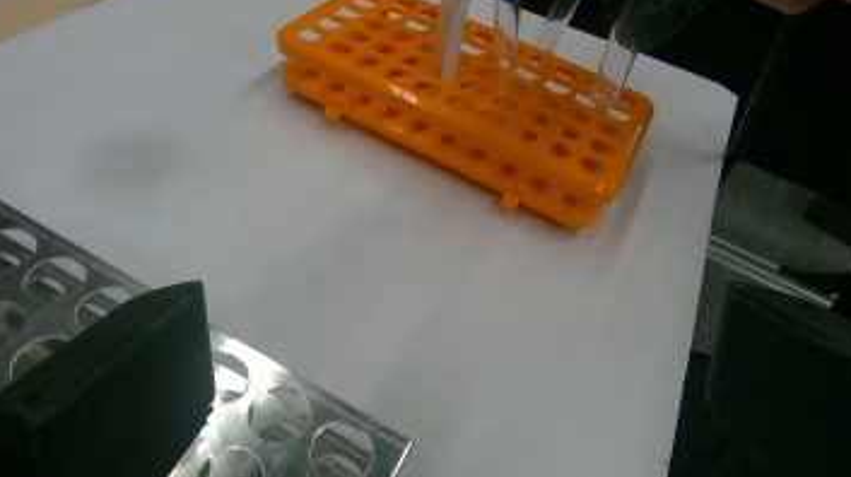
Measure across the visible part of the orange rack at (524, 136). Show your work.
True size: about 24.2 cm
Edges: (288, 24), (627, 175)
Size in the image = sqrt((627 - 288)^2 + (175 - 24)^2) = 371 px
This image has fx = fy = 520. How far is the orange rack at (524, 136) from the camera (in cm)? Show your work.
Depth = focal length * true size / size in the image = 520 * 24.2 / 371 = 33.9 cm
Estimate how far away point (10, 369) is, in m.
0.158
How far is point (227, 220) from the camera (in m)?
0.301
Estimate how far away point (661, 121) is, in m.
0.439
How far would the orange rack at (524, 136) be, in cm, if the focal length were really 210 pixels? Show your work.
Depth = focal length * true size / size in the image = 210 * 24.2 / 371 = 13.7 cm
